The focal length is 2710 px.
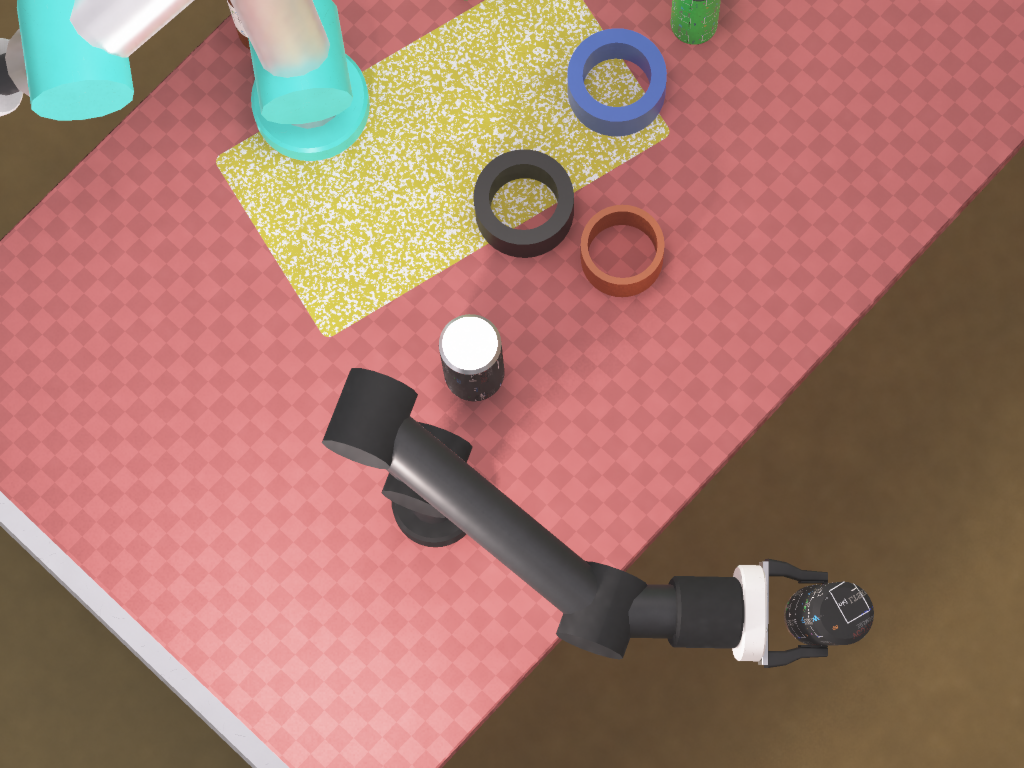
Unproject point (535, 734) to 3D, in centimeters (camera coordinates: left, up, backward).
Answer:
(-3.1, -45.7, -353.0)

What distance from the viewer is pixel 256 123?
302.5 cm

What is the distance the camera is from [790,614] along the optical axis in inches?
108.25

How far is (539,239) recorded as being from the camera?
9.677ft

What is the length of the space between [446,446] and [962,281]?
49.19 inches

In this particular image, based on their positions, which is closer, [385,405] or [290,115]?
[385,405]

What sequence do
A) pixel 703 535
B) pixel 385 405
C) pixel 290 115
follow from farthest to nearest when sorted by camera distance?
pixel 703 535, pixel 290 115, pixel 385 405

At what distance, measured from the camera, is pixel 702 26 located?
118.11 inches

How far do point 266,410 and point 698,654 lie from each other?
2.784 ft

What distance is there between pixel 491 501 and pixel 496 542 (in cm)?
4.1

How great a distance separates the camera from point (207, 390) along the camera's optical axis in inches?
116.78

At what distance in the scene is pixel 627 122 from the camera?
2.99 meters

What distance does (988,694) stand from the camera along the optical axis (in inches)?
138.92

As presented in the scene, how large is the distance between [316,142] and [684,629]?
71.7 cm

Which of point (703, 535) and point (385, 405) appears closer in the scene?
point (385, 405)

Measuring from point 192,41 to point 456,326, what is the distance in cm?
109.8

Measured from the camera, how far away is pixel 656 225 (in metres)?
2.95

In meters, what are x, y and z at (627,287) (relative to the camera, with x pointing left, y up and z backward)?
(-0.126, 0.105, -2.947)

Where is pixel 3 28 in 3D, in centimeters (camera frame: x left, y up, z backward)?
(71.3, 49.9, -380.1)

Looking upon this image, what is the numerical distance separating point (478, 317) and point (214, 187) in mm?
374

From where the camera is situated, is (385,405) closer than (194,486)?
Yes

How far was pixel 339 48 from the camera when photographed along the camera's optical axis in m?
2.89

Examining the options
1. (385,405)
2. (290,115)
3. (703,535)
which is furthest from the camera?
(703,535)
